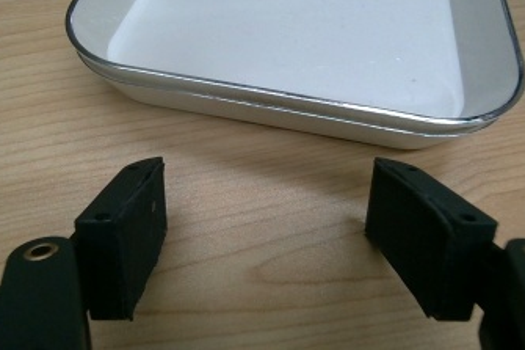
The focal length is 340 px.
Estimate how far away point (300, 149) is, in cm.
12.8
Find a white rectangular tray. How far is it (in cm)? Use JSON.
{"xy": [295, 44], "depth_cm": 14.8}
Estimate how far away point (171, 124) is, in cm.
13.4
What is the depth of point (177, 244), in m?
0.11
